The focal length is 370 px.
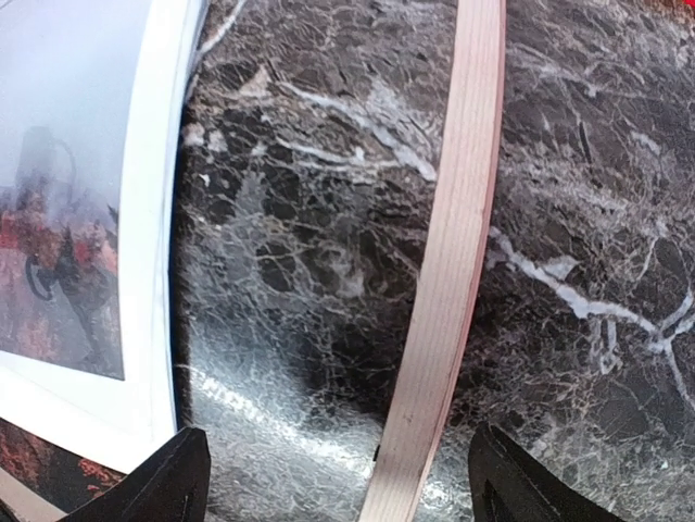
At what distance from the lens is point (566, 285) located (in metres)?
0.116

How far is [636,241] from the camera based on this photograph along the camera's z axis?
0.110 m

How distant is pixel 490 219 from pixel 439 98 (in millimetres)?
48

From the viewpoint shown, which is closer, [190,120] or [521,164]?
[521,164]

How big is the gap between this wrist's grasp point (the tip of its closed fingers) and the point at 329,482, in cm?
5.1

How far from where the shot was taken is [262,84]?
0.139m

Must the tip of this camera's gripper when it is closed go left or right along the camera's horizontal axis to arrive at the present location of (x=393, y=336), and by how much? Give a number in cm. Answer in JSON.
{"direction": "right", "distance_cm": 1.9}

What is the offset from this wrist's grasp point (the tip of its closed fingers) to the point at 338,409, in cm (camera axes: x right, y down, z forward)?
(0.0, 0.2, 3.6)

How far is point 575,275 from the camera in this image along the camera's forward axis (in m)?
0.115

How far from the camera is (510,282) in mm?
120

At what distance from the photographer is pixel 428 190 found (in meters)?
0.126

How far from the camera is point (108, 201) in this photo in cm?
14.8

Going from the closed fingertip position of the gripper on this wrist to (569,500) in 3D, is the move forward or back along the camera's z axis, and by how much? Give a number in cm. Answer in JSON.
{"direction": "back", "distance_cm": 4.1}

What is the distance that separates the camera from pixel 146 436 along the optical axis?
0.141 metres

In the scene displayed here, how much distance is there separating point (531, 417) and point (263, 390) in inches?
4.02

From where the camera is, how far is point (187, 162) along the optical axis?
0.474 ft

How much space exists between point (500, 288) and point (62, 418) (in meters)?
0.222

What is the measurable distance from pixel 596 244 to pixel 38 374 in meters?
0.277

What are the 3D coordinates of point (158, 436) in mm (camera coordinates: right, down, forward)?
(-80, 77, 139)

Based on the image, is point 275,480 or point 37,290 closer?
point 275,480

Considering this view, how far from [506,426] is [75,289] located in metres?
0.199

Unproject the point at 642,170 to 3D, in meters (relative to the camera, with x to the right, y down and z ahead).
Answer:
(0.120, -0.036, 0.110)

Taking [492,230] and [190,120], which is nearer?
[492,230]

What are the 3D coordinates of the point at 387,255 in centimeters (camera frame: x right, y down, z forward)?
(1.7, -0.2, 12.8)

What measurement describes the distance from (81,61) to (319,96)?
15.3cm
